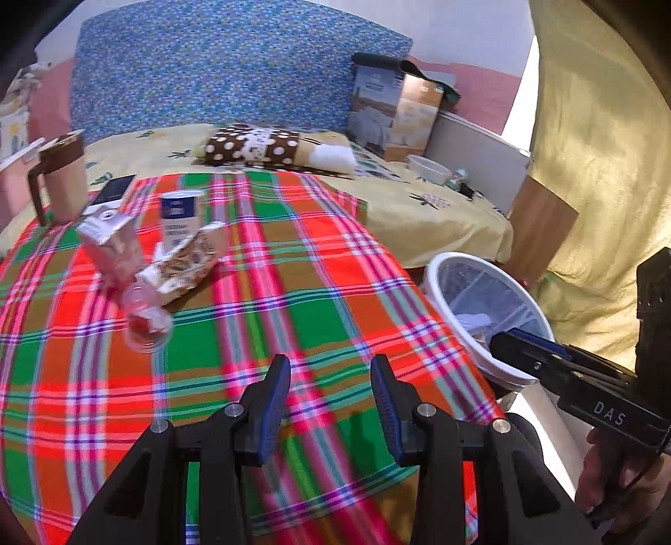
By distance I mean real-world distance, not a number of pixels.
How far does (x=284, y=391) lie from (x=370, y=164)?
3.617 feet

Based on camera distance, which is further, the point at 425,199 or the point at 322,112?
the point at 322,112

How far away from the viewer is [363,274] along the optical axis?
27.9cm

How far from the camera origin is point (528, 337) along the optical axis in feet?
0.504

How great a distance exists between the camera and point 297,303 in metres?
0.227

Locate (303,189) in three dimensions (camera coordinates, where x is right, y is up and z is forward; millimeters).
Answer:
(-49, 172, 401)

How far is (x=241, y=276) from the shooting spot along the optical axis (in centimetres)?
23.6

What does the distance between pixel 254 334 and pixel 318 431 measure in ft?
0.291

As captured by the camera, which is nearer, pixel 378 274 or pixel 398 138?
pixel 378 274

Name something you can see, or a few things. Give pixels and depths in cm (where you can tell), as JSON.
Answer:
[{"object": "clear plastic cup", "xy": [146, 327]}, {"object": "white bowl", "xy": [429, 167]}, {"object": "box", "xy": [389, 112], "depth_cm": 100.2}, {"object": "plaid-covered table", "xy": [293, 293], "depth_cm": 23.4}, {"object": "dark phone-like slab", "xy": [113, 188]}, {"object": "bed", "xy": [419, 201], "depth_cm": 78.1}]

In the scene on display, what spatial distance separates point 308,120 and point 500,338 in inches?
59.81

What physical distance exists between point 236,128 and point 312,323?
82.5 centimetres

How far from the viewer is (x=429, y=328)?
24.1 centimetres

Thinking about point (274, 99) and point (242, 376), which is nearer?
point (242, 376)

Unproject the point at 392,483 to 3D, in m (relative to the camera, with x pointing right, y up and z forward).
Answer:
(0.038, -0.121, 0.130)

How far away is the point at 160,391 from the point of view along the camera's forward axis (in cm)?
13.9

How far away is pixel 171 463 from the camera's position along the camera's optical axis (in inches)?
2.05

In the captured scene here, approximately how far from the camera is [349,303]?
0.797 ft
